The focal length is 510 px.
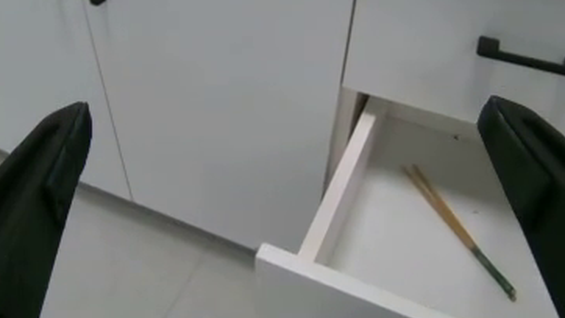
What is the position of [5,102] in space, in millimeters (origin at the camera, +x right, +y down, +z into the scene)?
(-529, -108, 933)

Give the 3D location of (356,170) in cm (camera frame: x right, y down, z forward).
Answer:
(9.1, 1.5, 63.4)

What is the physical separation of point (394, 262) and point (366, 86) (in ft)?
0.769

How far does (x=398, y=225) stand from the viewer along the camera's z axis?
2.338 ft

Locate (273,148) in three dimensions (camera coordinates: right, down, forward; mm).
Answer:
(-13, -14, 747)

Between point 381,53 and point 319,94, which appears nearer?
point 381,53

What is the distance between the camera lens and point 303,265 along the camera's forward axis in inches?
18.34

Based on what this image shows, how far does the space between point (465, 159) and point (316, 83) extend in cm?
29.7

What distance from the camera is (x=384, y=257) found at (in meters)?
0.679

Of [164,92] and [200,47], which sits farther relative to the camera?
[164,92]

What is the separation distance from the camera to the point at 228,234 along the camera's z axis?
36.64 inches

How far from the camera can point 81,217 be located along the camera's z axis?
106.5 cm

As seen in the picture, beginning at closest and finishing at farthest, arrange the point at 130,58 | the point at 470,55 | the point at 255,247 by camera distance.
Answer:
the point at 470,55, the point at 130,58, the point at 255,247

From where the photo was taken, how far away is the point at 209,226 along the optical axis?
940 mm

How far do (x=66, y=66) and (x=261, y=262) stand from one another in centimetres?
52.4

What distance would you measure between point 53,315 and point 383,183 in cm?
65.7

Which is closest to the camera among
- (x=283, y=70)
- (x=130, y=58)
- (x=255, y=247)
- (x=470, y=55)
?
(x=470, y=55)

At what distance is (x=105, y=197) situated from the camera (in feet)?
3.608

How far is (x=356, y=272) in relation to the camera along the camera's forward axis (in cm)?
66.1

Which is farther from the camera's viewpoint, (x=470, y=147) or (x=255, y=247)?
(x=255, y=247)

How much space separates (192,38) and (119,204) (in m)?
0.549

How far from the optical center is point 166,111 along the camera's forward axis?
77.9 centimetres

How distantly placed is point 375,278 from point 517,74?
0.296 m
